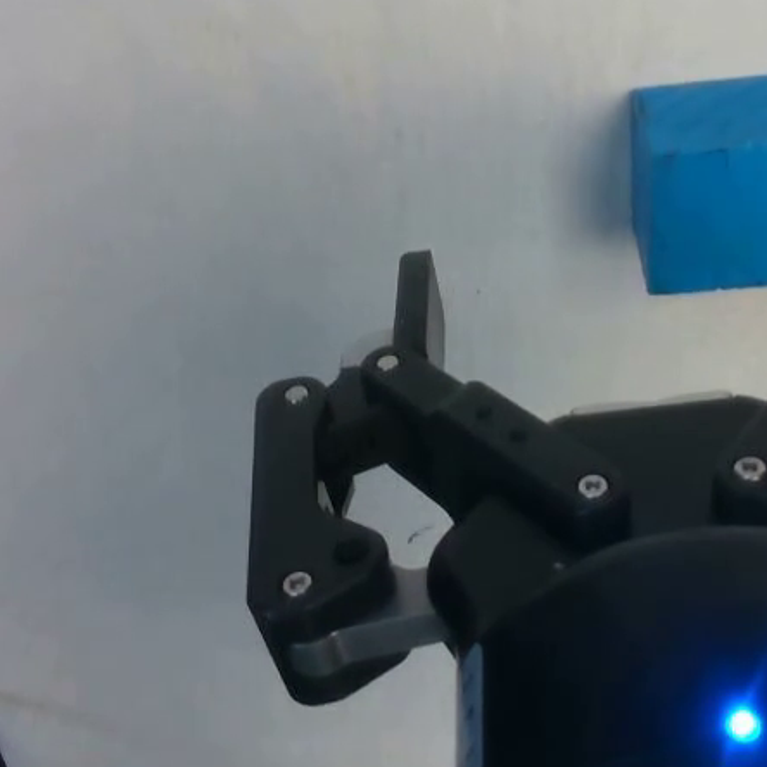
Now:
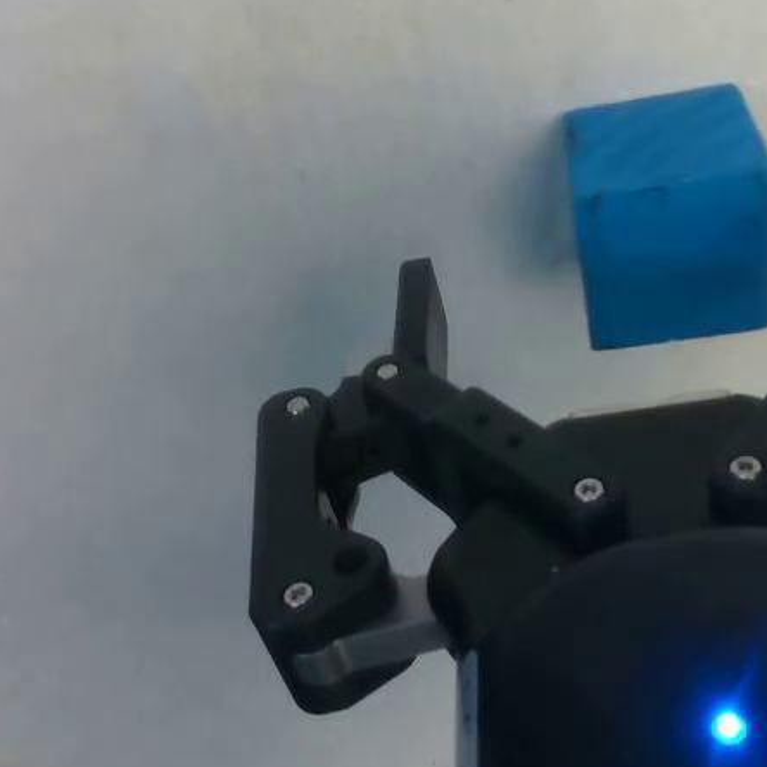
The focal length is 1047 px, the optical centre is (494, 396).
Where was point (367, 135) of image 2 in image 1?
[457, 101]
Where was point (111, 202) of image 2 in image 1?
[222, 149]
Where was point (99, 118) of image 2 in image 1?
[223, 71]
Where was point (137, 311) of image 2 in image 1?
[230, 252]
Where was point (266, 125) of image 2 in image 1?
[370, 86]
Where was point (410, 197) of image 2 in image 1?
[488, 160]
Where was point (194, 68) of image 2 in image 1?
[313, 31]
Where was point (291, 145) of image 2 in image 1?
[389, 106]
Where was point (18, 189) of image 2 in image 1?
[140, 131]
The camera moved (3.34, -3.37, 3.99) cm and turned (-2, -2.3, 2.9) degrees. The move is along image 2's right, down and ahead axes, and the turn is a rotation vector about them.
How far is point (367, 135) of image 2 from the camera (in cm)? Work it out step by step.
Match in image 1: (457, 101)
Lens distortion: small
With the camera's turn undone = (457, 101) rotated by (2, 2.3, -2.9) degrees = (483, 63)
Parallax in x = 483 - 367 = 116 px
Pixels from centre = 483 - 494 = -11 px
Depth = (focal length * move right - pixels from centre * move ahead) / parallax = (1047 * 3.34 - (-11) * 3.99) / 116 = (3496.98 - (-43.89)) / 116 = 3540.87 / 116 = 30.5 cm
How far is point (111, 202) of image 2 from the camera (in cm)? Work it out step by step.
Match in image 1: (222, 149)
Lens distortion: small
With the camera's turn undone = (222, 149) rotated by (2, 2.3, -2.9) degrees = (251, 126)
Parallax in x = 251 - 111 = 140 px
Pixels from centre = 251 - 494 = -243 px
Depth = (focal length * move right - pixels from centre * move ahead) / parallax = (1047 * 3.34 - (-243) * 3.99) / 140 = (3496.98 - (-969.57)) / 140 = 4466.55 / 140 = 31.9 cm
